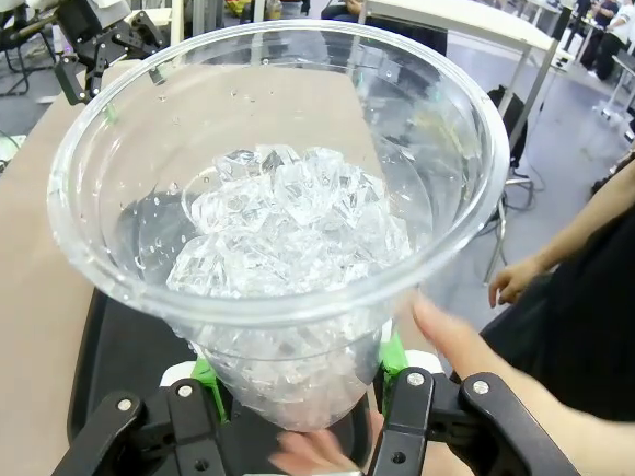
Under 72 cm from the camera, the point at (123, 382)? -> Yes.
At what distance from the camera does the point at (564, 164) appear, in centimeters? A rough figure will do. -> 240
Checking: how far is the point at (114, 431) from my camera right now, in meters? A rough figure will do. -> 0.08
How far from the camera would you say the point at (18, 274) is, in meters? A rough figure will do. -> 0.37
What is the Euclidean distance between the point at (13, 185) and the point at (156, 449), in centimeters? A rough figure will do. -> 56
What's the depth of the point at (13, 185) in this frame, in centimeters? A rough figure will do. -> 46
